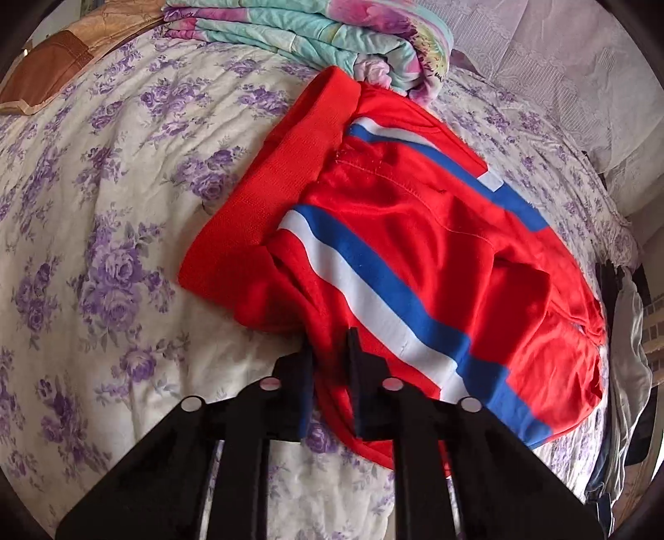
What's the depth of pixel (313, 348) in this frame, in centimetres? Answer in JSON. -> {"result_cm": 10.5}
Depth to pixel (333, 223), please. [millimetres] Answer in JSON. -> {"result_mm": 137}
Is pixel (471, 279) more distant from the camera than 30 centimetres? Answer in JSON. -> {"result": false}
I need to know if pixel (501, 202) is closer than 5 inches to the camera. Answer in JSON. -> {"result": false}
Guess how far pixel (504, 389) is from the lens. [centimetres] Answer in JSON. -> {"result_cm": 15.9}
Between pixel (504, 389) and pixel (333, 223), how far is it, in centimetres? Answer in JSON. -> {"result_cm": 19.1}
